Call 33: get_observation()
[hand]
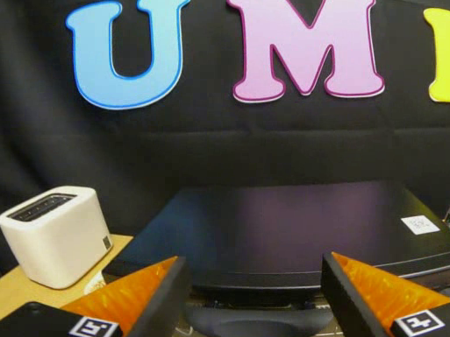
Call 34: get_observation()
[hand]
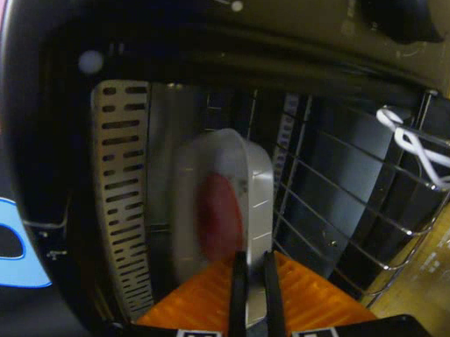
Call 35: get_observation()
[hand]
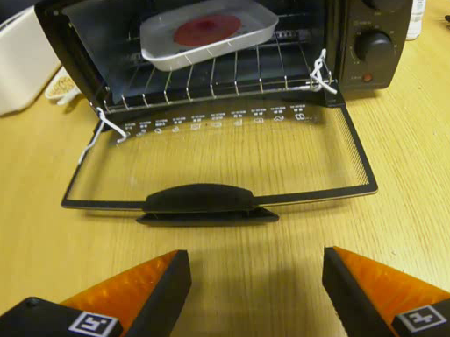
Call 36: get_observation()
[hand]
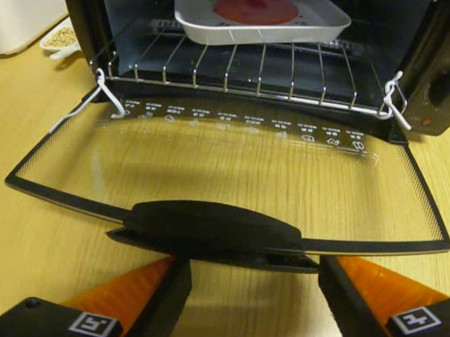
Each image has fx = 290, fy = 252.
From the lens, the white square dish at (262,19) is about 21cm away.
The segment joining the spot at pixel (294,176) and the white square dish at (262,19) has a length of 15cm.
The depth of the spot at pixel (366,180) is 22cm.
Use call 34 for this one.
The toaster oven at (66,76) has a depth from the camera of 5cm.
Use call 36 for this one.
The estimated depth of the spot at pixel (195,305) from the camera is 17cm.
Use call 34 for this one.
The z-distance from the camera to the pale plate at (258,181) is 13cm.
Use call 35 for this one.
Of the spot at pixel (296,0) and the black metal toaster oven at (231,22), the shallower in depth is the black metal toaster oven at (231,22).
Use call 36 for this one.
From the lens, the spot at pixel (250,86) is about 23cm away.
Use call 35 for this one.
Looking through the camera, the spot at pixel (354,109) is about 28cm away.
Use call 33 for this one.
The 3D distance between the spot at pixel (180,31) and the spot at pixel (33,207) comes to 52cm.
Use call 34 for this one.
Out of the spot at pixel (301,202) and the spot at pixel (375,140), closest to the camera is the spot at pixel (375,140).
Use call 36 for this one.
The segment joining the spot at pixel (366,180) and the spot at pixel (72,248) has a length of 24cm.
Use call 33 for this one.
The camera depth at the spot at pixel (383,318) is 8cm.
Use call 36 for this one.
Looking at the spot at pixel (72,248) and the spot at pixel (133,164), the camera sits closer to the spot at pixel (72,248).
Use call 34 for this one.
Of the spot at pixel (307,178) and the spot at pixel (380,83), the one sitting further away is the spot at pixel (307,178).
